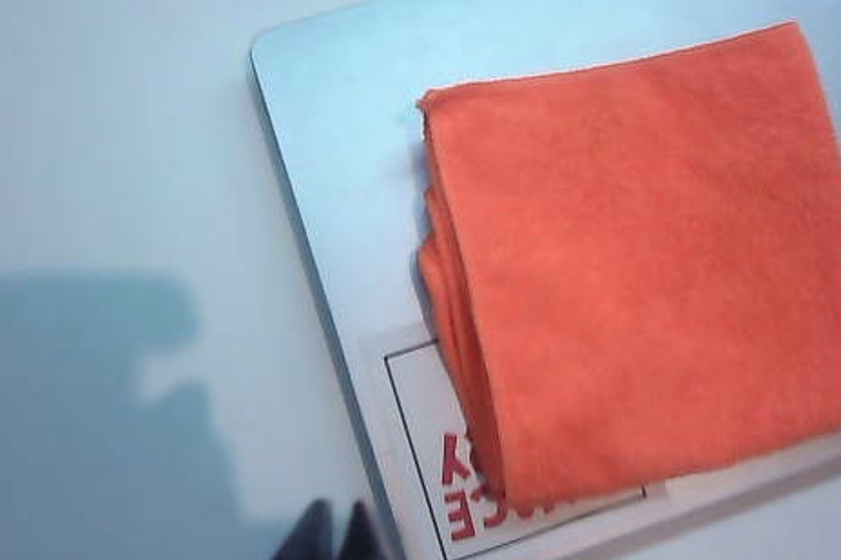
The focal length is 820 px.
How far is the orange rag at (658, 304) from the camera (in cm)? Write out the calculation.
True span ≈ 14.8 cm
Edges: (599, 67), (700, 470)
Apparent span = √((700 − 599)² + (470 − 67)²) = 415 px
Depth = focal length × true span / apparent span = 820 × 14.8 / 415 = 29.2 cm
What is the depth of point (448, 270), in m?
0.291
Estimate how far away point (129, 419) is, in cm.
31.6
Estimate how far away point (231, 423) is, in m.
0.317
